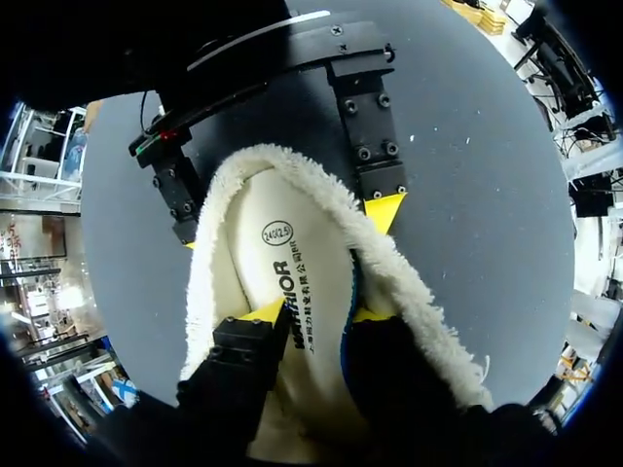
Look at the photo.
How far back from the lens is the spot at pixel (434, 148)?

4.2 inches

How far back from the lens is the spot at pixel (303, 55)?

2.0 inches

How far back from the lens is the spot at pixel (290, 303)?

3.7 inches

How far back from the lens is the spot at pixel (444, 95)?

4.1 inches

